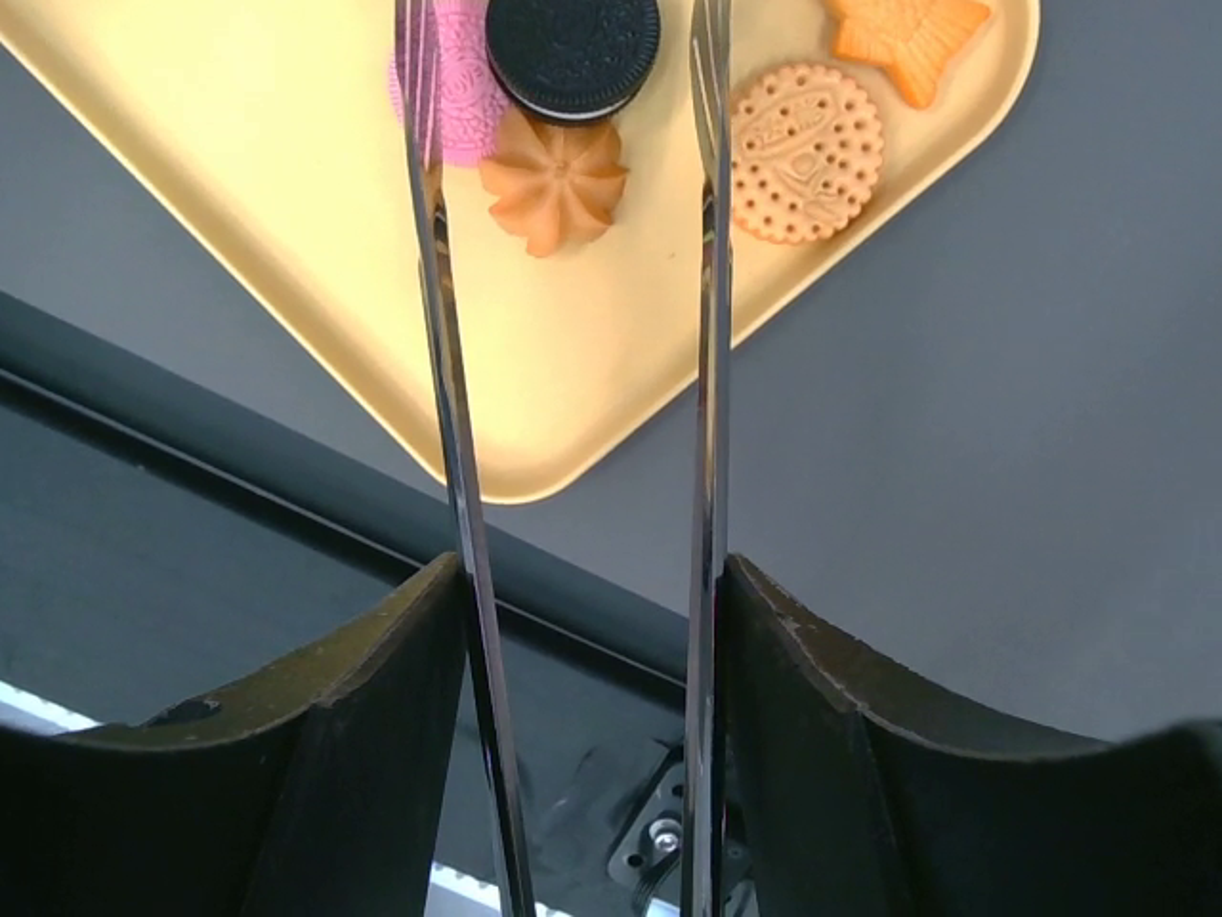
To grasp the round orange cookie at x=804, y=123, what opening width is needed?
A: 2.7 cm
B: 4.1 cm
Answer:
B
What's the distance between the pink cookie at x=472, y=100 and the yellow tray at x=243, y=106?
A: 13.3 cm
B: 7.2 cm
Answer:
B
